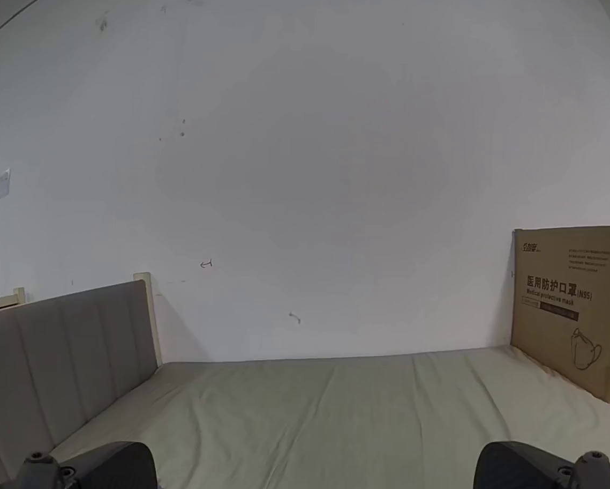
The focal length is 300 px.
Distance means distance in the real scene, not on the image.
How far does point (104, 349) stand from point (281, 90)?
1.122m

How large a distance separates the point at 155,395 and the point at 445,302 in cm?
110.5

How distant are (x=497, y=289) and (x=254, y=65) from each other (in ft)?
4.466

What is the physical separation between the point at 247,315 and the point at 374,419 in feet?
2.135

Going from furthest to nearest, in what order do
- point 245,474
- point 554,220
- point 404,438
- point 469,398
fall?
1. point 554,220
2. point 469,398
3. point 404,438
4. point 245,474

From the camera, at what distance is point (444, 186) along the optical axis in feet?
3.639

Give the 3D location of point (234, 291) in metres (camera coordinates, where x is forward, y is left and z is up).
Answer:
(1.134, 0.269, -0.176)

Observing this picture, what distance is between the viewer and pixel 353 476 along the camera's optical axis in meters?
0.426

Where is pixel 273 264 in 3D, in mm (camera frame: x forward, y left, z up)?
(1131, 116, -71)

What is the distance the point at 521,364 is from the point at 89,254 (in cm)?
181.1

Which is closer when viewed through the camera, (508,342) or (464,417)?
(464,417)

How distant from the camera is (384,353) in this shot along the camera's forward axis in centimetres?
110.1

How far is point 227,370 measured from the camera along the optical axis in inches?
39.74

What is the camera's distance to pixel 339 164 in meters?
1.129

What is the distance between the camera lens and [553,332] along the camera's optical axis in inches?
31.40

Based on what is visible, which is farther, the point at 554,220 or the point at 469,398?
the point at 554,220

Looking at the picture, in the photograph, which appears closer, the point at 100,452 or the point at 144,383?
the point at 100,452

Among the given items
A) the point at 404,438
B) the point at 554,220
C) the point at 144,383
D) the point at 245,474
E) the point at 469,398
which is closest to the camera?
the point at 245,474

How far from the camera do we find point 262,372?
0.976 meters

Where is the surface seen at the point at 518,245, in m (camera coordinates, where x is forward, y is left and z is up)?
(1.068, -0.879, 0.036)

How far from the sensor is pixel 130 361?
88.5 cm

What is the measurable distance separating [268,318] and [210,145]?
0.721 m

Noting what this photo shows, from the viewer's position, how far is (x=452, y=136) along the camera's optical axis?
1106 mm
